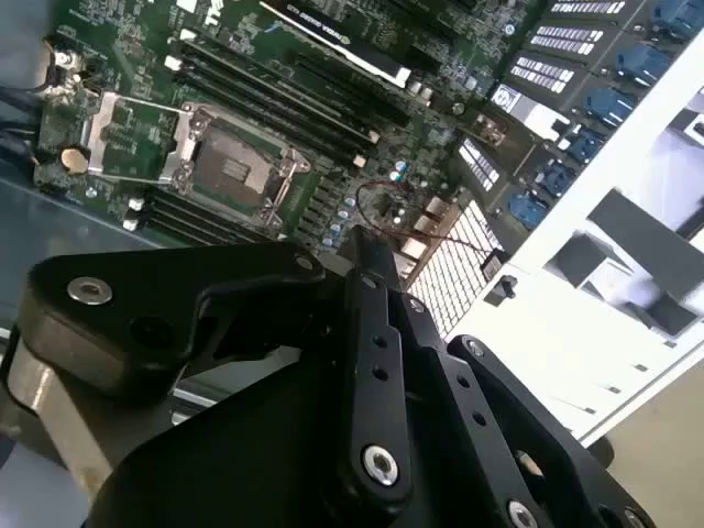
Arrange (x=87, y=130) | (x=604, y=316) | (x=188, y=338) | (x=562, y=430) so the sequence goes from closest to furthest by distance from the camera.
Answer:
(x=188, y=338) → (x=562, y=430) → (x=87, y=130) → (x=604, y=316)

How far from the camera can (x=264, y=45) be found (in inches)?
11.72

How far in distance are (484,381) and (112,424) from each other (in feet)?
0.26

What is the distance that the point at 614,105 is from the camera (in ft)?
0.65

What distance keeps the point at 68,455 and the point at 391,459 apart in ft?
0.16

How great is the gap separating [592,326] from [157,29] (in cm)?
47.2

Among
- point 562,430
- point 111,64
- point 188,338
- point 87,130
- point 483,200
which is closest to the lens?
point 188,338

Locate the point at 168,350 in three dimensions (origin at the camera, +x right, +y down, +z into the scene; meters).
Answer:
(-0.028, 0.014, 0.068)

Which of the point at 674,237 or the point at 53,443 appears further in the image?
the point at 674,237

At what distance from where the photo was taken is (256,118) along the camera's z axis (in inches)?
12.64

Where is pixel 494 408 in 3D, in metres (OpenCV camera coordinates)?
(0.034, 0.034, 0.102)

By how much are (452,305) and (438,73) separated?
167 millimetres

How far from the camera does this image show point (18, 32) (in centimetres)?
30.8

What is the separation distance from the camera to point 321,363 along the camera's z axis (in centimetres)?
8.9

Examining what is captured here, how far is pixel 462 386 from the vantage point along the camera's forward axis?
89 mm

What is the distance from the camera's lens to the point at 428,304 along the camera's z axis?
0.29 m

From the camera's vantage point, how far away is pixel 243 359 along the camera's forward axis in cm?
10.3

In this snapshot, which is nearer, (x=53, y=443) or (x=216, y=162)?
(x=53, y=443)

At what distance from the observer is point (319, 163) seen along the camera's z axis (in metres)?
0.34

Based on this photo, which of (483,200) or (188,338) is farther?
(483,200)

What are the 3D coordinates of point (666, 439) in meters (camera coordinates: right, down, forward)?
(1.331, 0.745, 1.819)

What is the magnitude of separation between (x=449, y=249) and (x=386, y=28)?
15.7 centimetres

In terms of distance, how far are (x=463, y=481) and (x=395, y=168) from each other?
0.29 metres
